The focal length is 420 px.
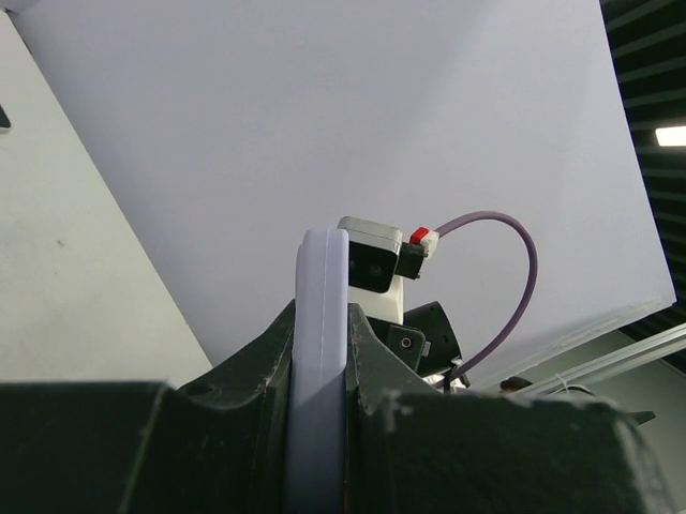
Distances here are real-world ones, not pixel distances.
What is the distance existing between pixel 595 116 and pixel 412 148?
0.356 m

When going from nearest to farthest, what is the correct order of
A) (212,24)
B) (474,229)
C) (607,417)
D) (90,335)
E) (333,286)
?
(607,417), (333,286), (90,335), (212,24), (474,229)

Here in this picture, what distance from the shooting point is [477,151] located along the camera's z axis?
0.794 meters

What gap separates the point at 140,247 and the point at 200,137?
0.740ft

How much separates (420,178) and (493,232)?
0.608 feet

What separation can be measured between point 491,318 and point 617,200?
0.342 metres

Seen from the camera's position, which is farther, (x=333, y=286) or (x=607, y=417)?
(x=333, y=286)

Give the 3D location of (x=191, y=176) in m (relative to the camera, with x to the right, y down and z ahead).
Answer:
(-0.275, -0.158, 0.775)

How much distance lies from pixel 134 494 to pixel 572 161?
0.930 m

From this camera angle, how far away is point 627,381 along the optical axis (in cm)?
309.8

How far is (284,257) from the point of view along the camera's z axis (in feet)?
2.689

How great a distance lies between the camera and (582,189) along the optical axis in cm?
82.2

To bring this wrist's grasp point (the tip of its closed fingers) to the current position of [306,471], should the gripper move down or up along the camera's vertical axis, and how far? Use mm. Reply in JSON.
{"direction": "down", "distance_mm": 24}

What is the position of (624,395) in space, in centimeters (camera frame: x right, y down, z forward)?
(204.0, 96.4, 299.7)

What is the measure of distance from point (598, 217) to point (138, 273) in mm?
876

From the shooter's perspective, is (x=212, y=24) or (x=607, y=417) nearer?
(x=607, y=417)

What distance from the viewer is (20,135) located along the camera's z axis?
58.2cm

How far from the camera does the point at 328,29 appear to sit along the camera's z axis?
28.64 inches

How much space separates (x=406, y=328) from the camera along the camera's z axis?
26.0cm

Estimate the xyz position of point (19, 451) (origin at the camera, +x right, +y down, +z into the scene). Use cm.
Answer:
(-2.4, 1.4, 3.1)

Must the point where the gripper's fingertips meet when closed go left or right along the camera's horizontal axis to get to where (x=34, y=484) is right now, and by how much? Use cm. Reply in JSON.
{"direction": "left", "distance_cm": 1.7}

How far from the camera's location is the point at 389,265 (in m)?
0.264

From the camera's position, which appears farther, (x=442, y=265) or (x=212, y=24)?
(x=442, y=265)

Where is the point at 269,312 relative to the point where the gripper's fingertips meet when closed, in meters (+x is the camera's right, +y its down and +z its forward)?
(-0.137, 0.083, 0.695)

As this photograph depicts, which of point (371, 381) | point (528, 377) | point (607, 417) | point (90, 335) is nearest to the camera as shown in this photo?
point (607, 417)

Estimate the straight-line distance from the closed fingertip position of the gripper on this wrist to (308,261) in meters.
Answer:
0.046

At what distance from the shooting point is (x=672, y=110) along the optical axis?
2.478m
